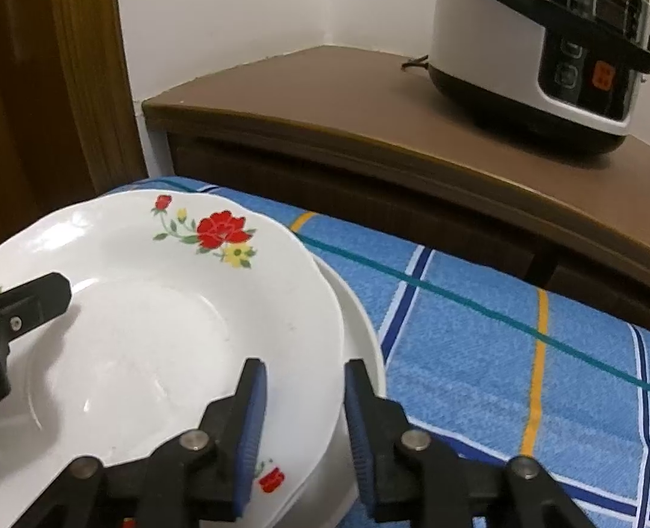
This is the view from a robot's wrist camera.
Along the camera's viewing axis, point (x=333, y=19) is 54.0 cm out.
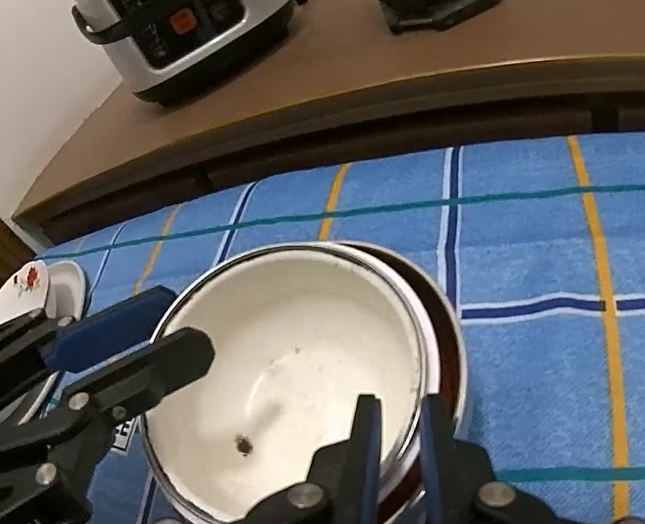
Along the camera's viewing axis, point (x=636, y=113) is 24.6 cm out.
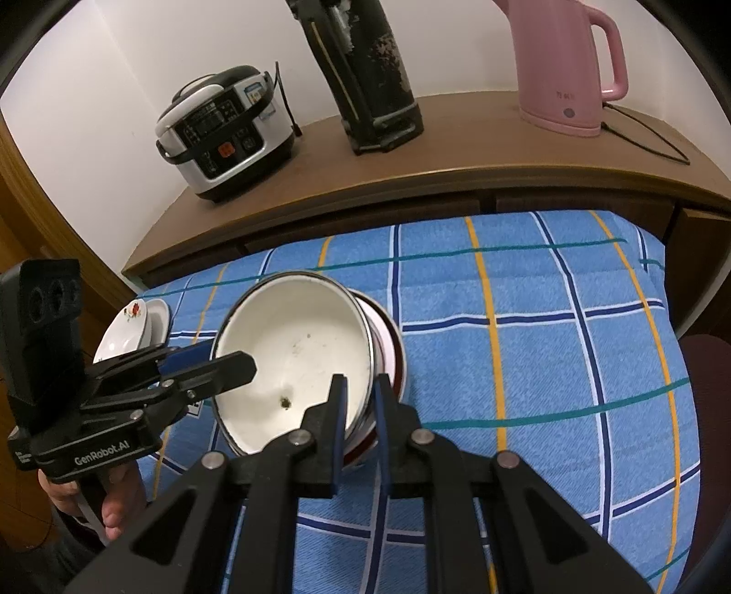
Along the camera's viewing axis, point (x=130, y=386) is 13.3 cm out.
